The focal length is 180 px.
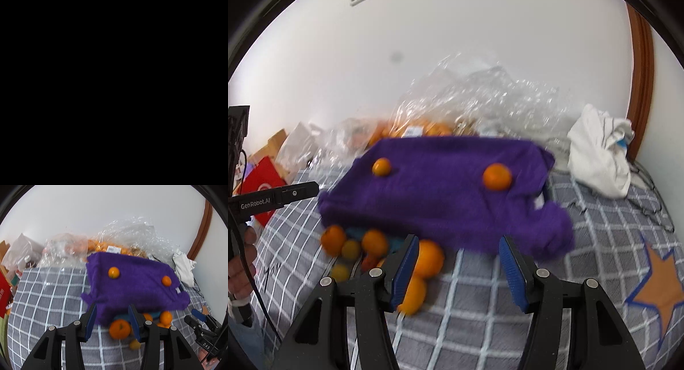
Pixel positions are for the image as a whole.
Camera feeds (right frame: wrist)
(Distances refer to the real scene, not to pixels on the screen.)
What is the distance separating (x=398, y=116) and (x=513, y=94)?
0.954ft

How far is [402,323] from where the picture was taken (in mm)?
129

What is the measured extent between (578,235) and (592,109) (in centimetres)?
26.2

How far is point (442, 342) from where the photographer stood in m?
0.115

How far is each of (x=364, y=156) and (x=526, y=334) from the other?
14.99 inches

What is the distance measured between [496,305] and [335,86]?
2.349 ft

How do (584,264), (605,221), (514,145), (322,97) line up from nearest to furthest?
(584,264)
(605,221)
(514,145)
(322,97)

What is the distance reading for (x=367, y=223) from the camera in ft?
0.679

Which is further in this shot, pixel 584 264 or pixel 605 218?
pixel 605 218

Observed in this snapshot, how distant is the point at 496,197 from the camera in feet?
0.804

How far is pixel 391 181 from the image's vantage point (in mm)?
299

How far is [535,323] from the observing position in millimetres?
45

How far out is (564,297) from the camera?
0.057 metres

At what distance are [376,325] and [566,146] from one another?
418 millimetres

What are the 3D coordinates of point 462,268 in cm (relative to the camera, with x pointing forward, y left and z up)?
(17.8, -0.7, -9.1)

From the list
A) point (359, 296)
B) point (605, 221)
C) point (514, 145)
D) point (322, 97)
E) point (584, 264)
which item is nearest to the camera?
point (359, 296)

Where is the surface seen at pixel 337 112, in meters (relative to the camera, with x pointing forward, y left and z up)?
(0.505, 0.437, 0.274)

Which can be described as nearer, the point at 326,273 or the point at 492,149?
the point at 326,273

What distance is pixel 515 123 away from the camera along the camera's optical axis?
1.196 feet

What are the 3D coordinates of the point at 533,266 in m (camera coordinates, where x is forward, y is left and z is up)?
(0.081, -0.041, -0.043)

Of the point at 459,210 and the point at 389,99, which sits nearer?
the point at 459,210

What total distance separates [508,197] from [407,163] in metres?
0.205

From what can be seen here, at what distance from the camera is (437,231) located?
0.603 feet
